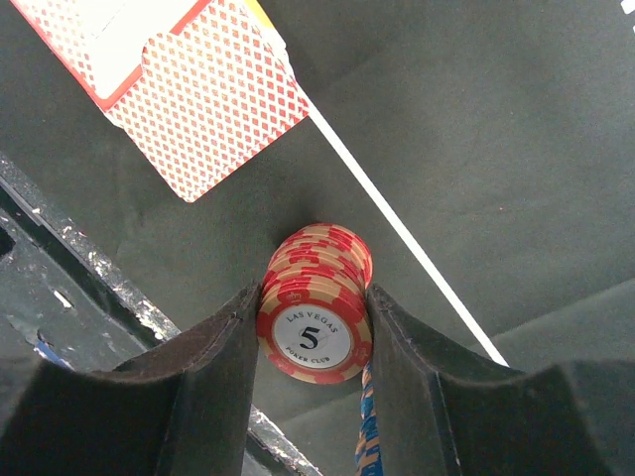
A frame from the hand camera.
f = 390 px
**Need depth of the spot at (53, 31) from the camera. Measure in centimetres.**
13cm

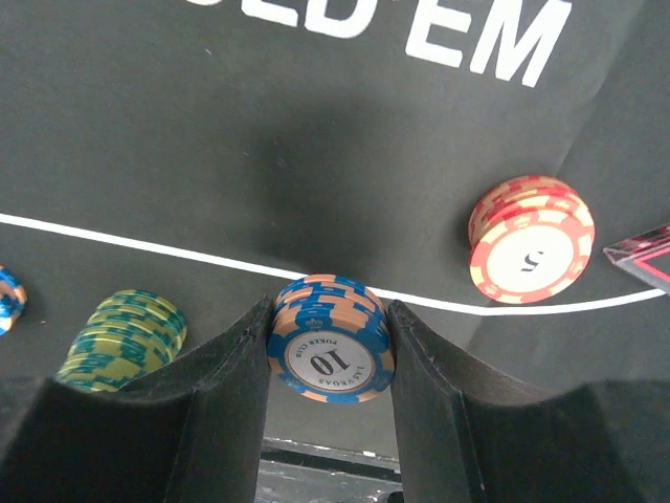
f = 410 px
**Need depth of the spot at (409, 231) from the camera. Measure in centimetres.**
16cm

